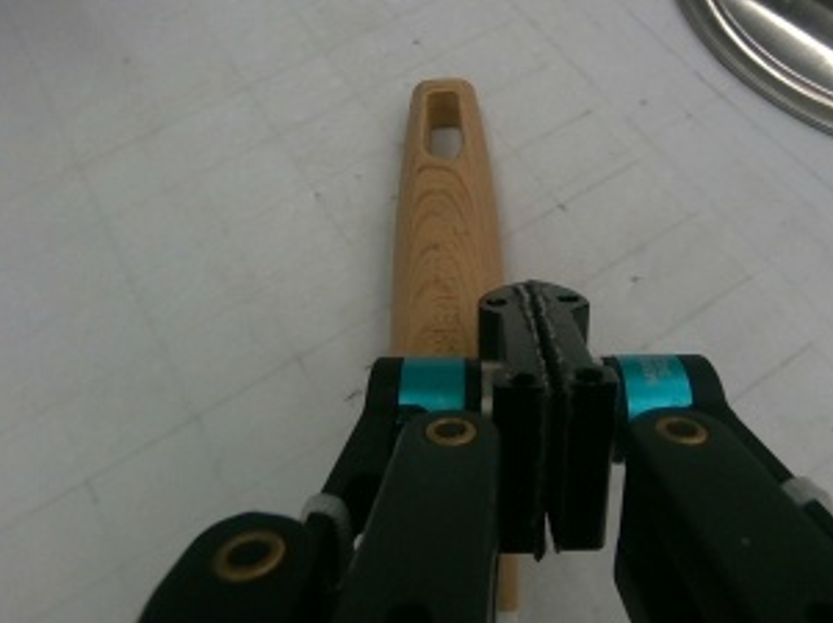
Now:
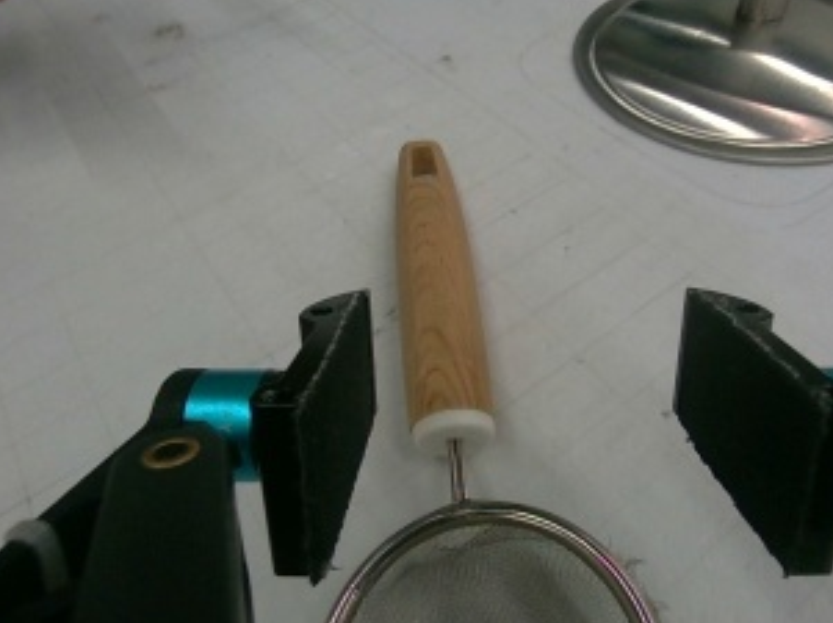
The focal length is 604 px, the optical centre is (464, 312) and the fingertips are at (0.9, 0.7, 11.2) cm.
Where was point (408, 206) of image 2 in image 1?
[416, 202]
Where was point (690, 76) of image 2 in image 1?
out of view
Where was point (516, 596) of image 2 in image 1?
out of view
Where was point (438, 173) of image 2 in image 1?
[465, 138]
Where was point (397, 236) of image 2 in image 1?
[394, 239]
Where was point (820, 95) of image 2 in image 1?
out of view
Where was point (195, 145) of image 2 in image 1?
[108, 40]
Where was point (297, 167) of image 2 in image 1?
[252, 95]
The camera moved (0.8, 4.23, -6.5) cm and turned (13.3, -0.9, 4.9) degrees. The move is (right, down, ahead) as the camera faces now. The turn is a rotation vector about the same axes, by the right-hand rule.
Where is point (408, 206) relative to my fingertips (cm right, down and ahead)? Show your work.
Match in image 1: (416, 202)
Lens distortion: small
With the camera's turn undone = (416, 202) rotated by (-13.3, 0.9, -4.9) degrees = (423, 347)
Parallax in y = 347 - 206 = 141 px
Pixels from centre = 347 - 312 = 35 px
Depth = (focal length * move down - pixels from centre * move ahead) / parallax = (604 * 4.23 - 35 * (-6.5)) / 141 = (2554.92 - (-227.5)) / 141 = 2782.42 / 141 = 19.7 cm
Right of the camera = (x - centre x) * depth / focal length = (408 - 464) * 19.7 / 604 = -1.8 cm
Down from the camera = (y - centre y) * depth / focal length = (206 - 312) * 19.7 / 604 = -3.5 cm
From the fingertips = (right, down, depth) - fingertips = (-1.8, -3.5, 19.7) - (0.9, 0.7, 11.2) = (-2.7, -4.2, 8.5) cm
Would closing now pinch that exact spot? no
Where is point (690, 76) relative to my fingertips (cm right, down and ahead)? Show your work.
Match in image 1: out of view, so can't triangulate
Depth by eye ≈ 24.6 cm
Right of the camera = (x - centre x) * depth / focal length = (690 - 464) * 24.6 / 604 = 9.2 cm
Down from the camera = (y - centre y) * depth / focal length = (76 - 312) * 24.6 / 604 = -9.6 cm
From the fingertips = (right, down, depth) - fingertips = (9.2, -9.6, 24.6) - (0.9, 0.7, 11.2) = (8.3, -10.3, 13.4) cm
Would closing now pinch that exact spot? no
